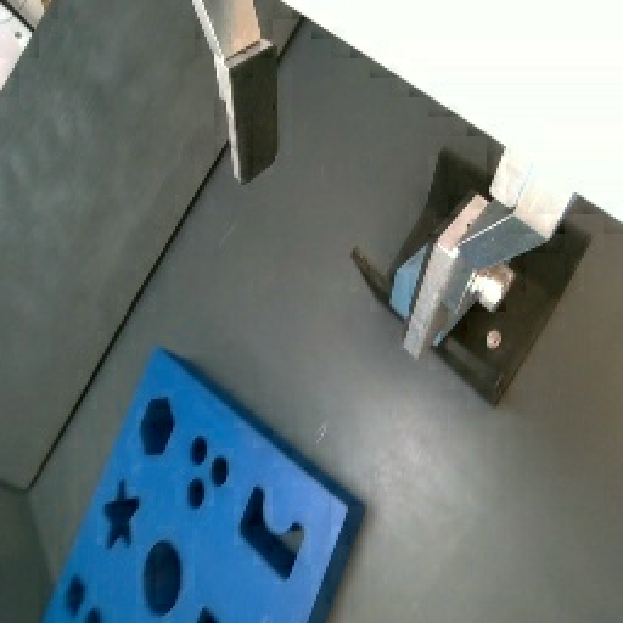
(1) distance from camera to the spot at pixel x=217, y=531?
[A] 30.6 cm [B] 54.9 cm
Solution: [A]
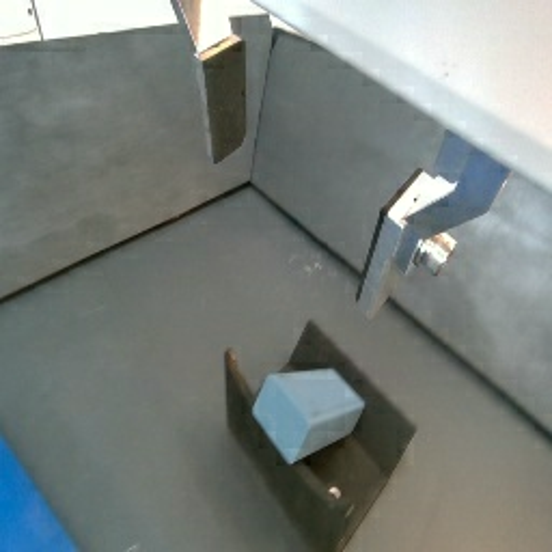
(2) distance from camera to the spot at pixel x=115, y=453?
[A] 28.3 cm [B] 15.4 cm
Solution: [A]
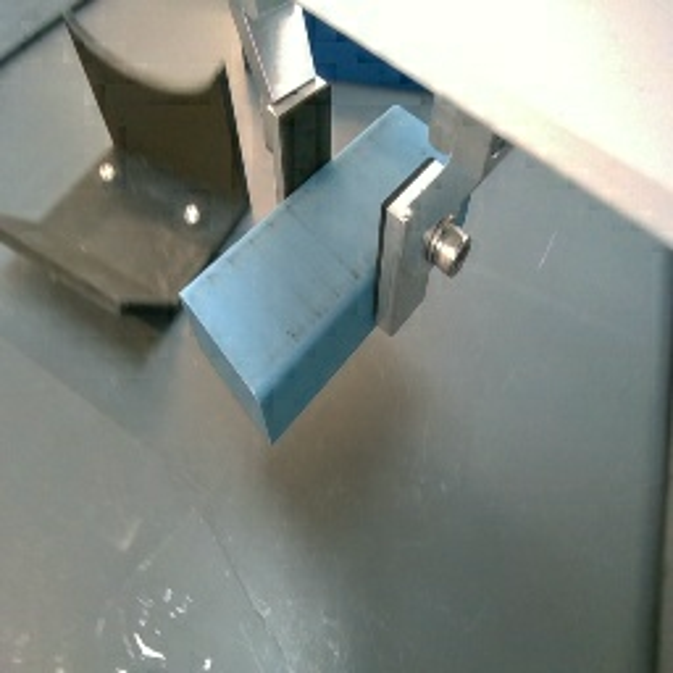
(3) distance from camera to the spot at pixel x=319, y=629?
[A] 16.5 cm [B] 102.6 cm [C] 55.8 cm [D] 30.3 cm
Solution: [A]
